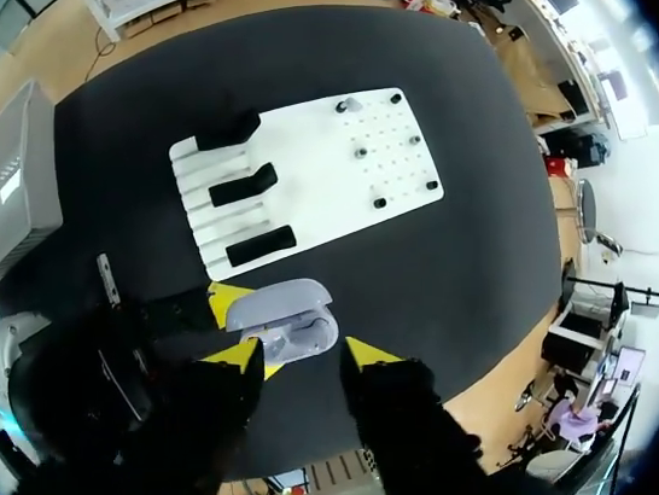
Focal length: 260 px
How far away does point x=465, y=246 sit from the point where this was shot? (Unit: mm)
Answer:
324 mm
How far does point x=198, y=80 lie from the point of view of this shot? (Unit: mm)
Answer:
229 mm
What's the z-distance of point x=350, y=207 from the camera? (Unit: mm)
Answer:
275 mm
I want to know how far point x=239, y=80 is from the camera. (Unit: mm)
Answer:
242 mm
